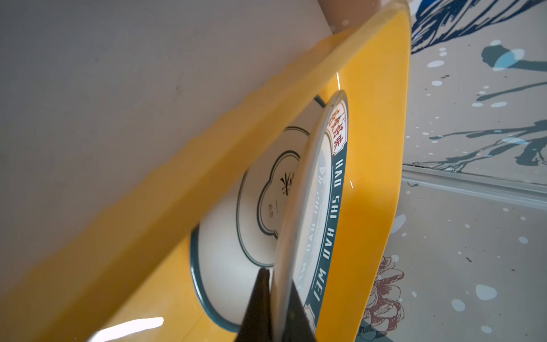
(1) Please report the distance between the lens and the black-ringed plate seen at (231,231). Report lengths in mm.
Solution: roughly 130 mm
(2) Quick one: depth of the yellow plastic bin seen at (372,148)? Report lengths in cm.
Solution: roughly 24.2 cm
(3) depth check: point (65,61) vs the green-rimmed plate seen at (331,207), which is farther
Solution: the green-rimmed plate seen at (331,207)
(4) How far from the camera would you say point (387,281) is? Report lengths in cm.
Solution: roughly 54.4 cm
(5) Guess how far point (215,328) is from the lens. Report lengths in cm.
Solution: roughly 14.2 cm
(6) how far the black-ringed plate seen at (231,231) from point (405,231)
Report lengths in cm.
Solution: roughly 60.1 cm
